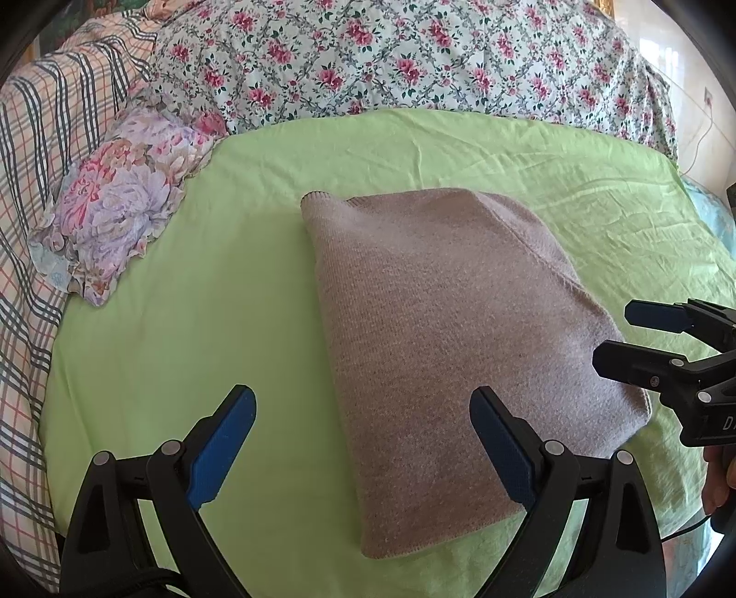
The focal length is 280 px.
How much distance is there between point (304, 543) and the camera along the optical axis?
0.14 m

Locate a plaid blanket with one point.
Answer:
(31, 161)

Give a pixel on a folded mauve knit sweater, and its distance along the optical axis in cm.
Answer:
[451, 331], 16.4 cm

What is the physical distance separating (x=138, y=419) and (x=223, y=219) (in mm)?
287

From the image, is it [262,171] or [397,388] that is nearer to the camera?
[397,388]

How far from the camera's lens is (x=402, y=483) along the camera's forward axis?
0.432 ft

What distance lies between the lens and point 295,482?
0.540 ft

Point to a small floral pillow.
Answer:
[114,207]

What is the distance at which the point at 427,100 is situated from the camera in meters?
0.43

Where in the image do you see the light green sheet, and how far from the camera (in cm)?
(206, 313), 26.4 cm

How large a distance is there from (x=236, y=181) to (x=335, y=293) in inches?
13.61

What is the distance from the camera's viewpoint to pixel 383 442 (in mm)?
141

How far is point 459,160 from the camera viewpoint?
0.38m

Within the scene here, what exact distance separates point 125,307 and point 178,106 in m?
0.45

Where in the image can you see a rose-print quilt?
[391, 60]

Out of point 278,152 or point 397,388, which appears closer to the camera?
point 397,388

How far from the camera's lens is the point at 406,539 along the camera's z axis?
0.12 metres

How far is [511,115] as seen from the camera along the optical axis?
1.407 ft

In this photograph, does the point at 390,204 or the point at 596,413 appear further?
the point at 390,204

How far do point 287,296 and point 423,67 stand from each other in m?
0.48

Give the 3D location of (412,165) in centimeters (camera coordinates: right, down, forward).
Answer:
(7.1, -21.4, 38.1)

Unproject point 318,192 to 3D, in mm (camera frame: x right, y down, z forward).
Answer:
(-52, -133, 301)
